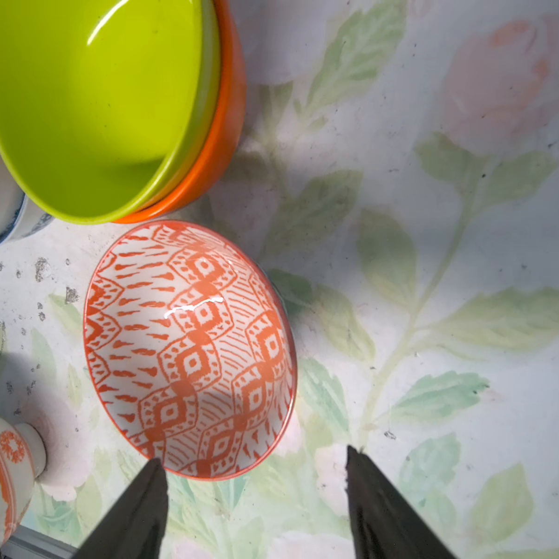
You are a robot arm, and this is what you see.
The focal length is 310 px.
Where do I need to move, side to side and up and down, to be pointing at the lime-green bowl at pixel (100, 74)? Reply in plain English. -> 7.3 centimetres to the left and 10.7 centimetres up in the gripper's frame.
how much the gripper must go left-right, up-down and front-back for touching the orange bowl at pixel (209, 167)? Use a full sentence. -> It needs 1.7 centimetres to the left, 7.2 centimetres up and 7.3 centimetres forward.
How far forward along the gripper's pointing direction does the lime-green bowl at pixel (100, 74) sit relative to the gripper's fingertips? Tell me briefly. -> That'd be 11.5 centimetres.
